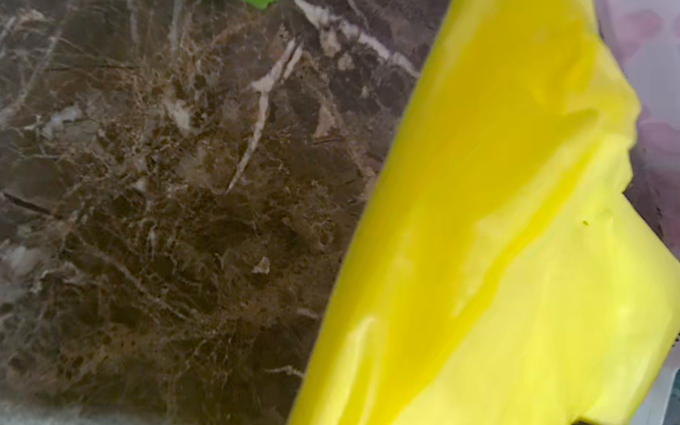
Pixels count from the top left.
* **point (110,177) camera range (centimeters):** 19
* **point (297,144) camera range (centimeters):** 25
* **point (661,220) vs point (4,252) nearer:** point (4,252)
* **point (203,228) z distance from camera (centimeters):** 22
* **camera-to-point (296,174) distance (centimeters):** 25
